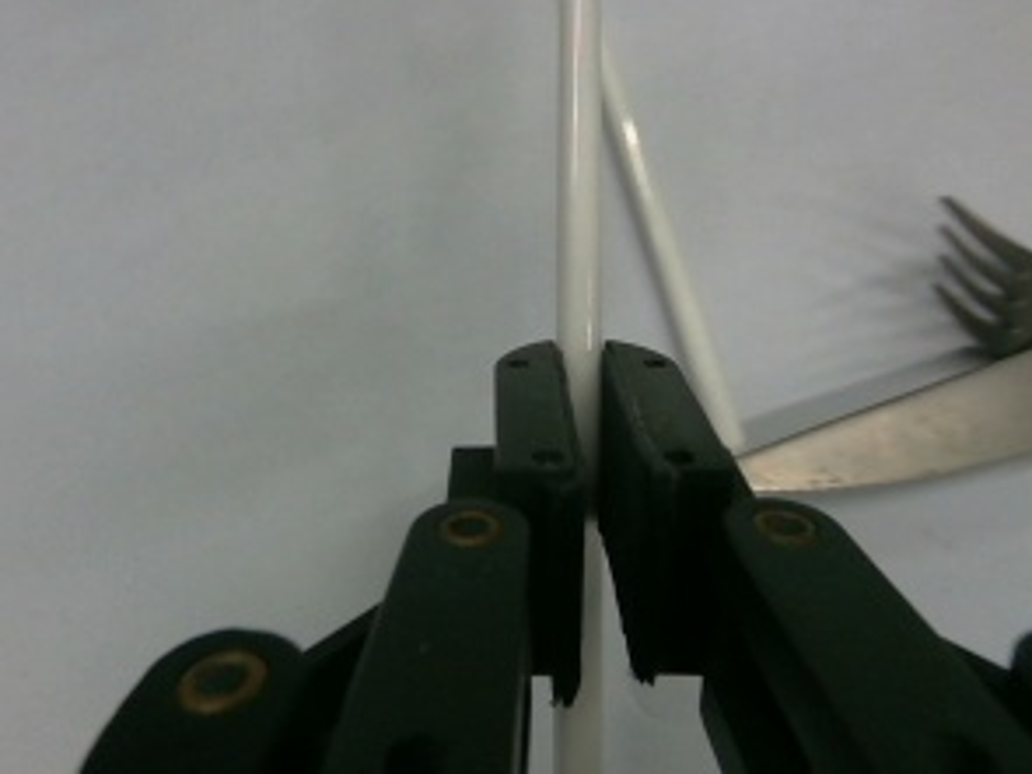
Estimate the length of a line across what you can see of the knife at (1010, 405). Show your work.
Physical span ≈ 1.9 cm
Opposite edges: (995, 361), (1027, 453)
Span in the image = sqrt((1027 - 995)^2 + (453 - 361)^2) = 97 px
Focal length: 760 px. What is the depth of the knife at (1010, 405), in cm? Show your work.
Depth = focal length * physical span / span in the image = 760 * 1.9 / 97 = 14.9 cm
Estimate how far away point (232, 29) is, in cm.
14.8
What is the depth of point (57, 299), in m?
0.140
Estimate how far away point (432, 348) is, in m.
0.145
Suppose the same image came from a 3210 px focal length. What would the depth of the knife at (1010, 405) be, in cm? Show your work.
Depth = focal length * physical span / span in the image = 3210 * 1.9 / 97 = 62.9 cm
